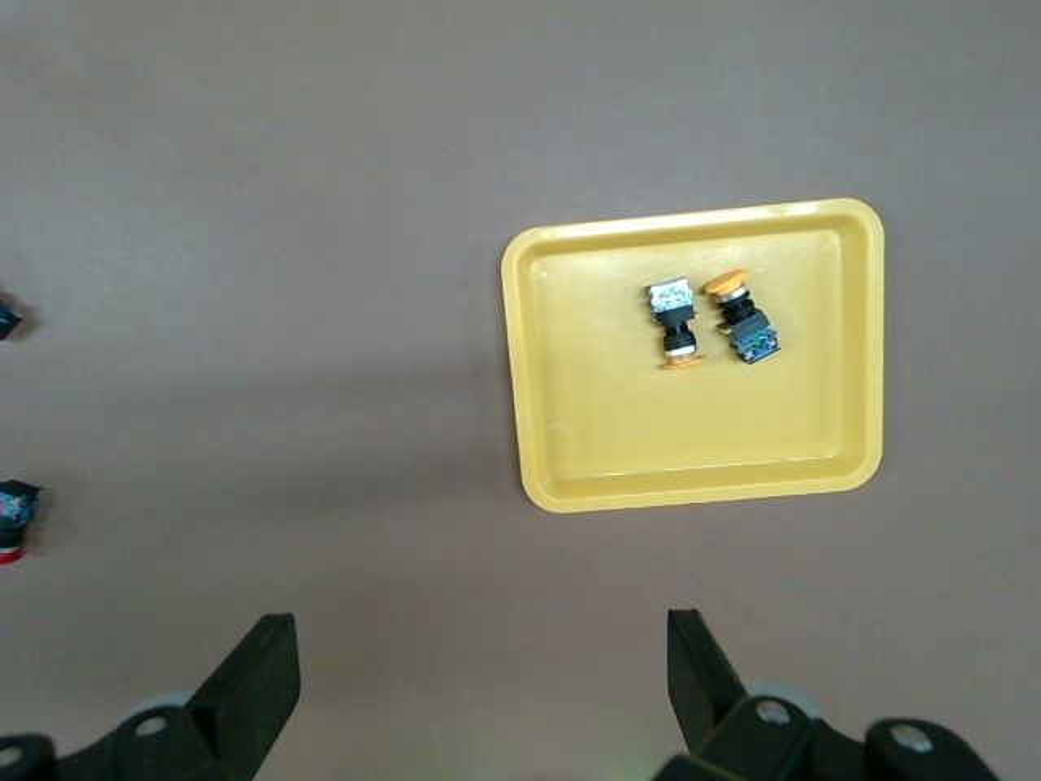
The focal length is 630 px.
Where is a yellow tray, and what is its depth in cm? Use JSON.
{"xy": [620, 430], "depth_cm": 60.6}
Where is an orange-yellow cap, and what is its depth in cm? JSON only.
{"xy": [732, 280], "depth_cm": 54.6}
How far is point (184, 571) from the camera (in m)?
0.65
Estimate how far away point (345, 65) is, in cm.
55.4
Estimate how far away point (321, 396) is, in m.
0.61
